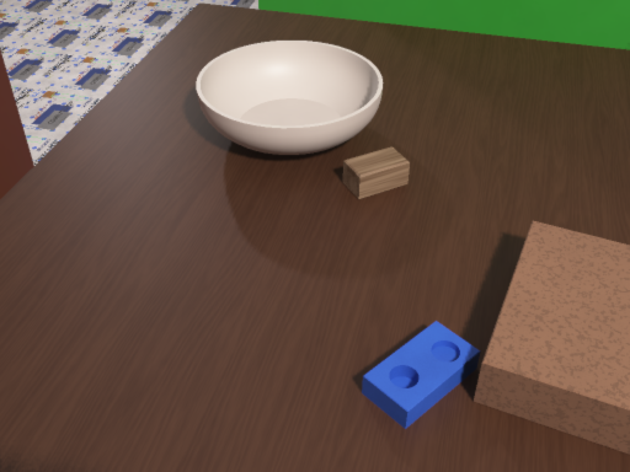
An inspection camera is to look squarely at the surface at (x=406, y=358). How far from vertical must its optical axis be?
0 deg
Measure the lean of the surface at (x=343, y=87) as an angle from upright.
45 deg
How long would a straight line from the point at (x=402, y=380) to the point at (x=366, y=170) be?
196 mm
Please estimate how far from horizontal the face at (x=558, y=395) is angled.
90 deg
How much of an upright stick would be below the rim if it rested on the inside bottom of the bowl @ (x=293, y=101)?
44 mm
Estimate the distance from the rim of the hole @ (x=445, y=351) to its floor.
5 mm
